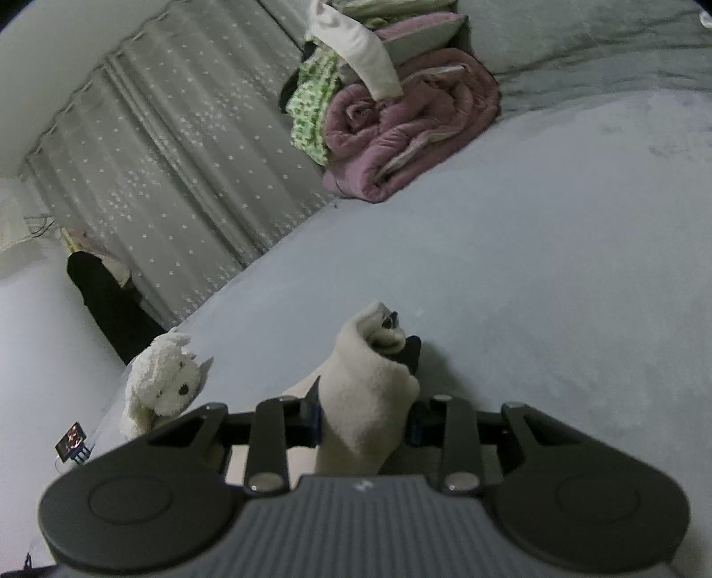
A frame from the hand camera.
[request] How far would I have to move to get from point (x=245, y=198) to point (x=258, y=455) in a straight line?
[A] 2.35 m [B] 3.53 m
[reply] A
[request] depth from camera for point (x=596, y=166)
[A] 0.40 m [B] 0.57 m [C] 0.28 m [D] 0.82 m
[reply] C
[request] In this picture, how far from the camera is point (x=98, y=182)?
[A] 1.22 m [B] 0.83 m [C] 0.56 m [D] 1.80 m
[reply] D
[request] Depth of point (x=143, y=311) from the viewer?
[A] 1.11 m [B] 2.22 m
[reply] B
